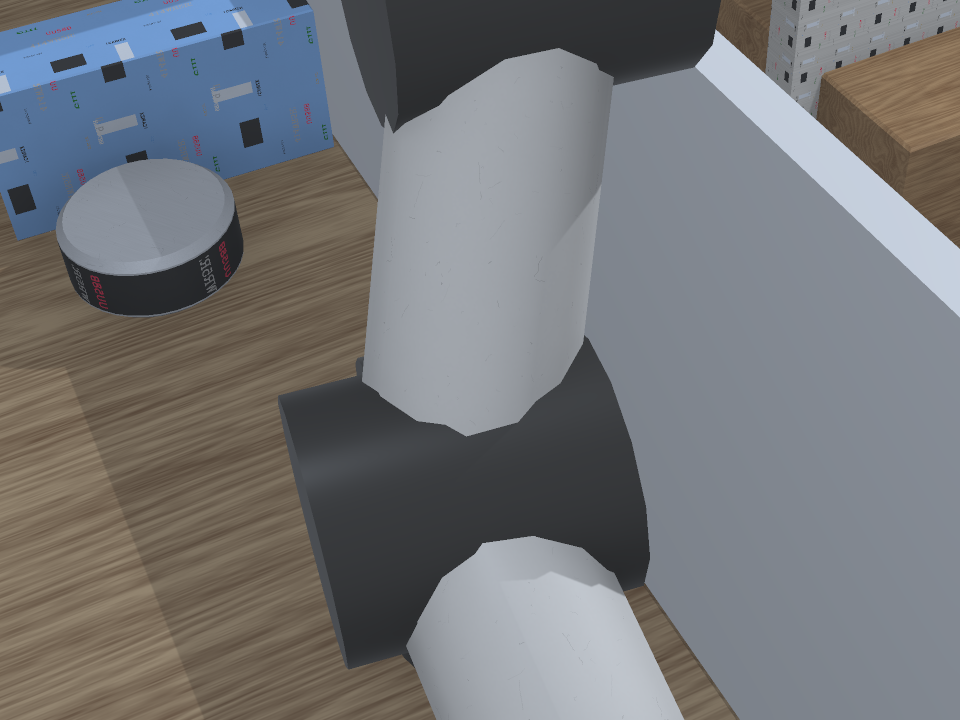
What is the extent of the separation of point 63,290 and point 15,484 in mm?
123

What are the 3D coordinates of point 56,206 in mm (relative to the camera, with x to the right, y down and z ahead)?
(-212, -77, 751)

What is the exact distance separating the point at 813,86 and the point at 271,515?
140.3 cm

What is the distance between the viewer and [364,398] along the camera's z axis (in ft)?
0.995

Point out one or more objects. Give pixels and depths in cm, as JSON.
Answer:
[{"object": "can", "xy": [150, 237], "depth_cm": 69.7}]

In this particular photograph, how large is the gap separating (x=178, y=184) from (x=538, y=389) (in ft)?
1.515

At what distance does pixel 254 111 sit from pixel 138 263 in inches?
4.70

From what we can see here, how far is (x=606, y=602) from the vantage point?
0.296 metres

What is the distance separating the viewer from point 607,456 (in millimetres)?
298

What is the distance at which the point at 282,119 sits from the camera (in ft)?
2.532

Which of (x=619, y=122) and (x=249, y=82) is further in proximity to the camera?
(x=249, y=82)

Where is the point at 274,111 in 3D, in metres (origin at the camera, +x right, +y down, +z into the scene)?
(-0.105, -0.127, 0.767)

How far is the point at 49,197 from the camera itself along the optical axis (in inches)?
29.38

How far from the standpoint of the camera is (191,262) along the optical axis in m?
0.693

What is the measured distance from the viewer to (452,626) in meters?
0.292

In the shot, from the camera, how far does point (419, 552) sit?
29.2cm

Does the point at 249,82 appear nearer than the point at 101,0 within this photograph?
Yes

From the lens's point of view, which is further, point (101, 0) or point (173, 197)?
point (101, 0)
